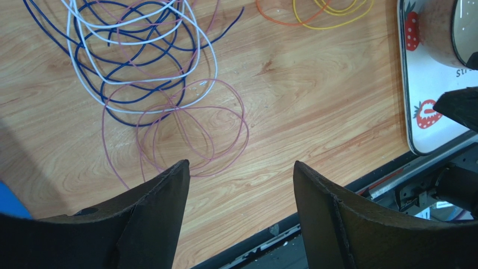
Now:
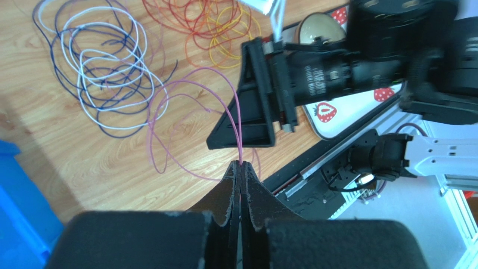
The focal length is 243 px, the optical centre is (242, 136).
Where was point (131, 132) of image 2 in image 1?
[153, 118]
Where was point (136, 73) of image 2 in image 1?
[169, 22]
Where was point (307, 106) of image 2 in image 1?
[408, 103]
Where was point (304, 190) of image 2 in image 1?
hidden
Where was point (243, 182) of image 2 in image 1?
on the gripper
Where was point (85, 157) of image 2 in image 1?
[83, 151]
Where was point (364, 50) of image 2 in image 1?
moved
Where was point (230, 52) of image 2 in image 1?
[325, 1]
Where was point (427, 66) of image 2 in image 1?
moved
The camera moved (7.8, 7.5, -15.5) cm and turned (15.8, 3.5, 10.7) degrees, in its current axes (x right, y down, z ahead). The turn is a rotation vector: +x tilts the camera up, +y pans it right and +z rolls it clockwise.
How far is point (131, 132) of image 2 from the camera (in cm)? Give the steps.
Match in image 1: (153, 118)
Lens distortion: small
Without the rotation = (153, 118) rotated by (-15.8, -3.5, -10.7) degrees = (138, 205)
Shift in y = 205 - 132 = 73 px
Pixels from centre = 205 - 136 = 69 px
Depth = (focal length × move down - pixels from centre × move ahead) / shift = (243 × 7.5 - 69 × (-15.5)) / 73 = (1822.5 - (-1069.5)) / 73 = 2892 / 73 = 39.6 cm
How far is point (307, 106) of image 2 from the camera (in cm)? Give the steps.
Match in image 1: (408, 103)
Lens distortion: small
Without the rotation = (408, 103) rotated by (-15.8, -3.5, -10.7) degrees = (382, 143)
Shift in x = 382 - 307 = 75 px
Pixels from centre = 382 - 242 = 140 px
Depth = (focal length × move right - pixels from centre × move ahead) / shift = (243 × 7.8 - 140 × (-15.5)) / 75 = (1895.4 - (-2170)) / 75 = 4065.4 / 75 = 54.2 cm
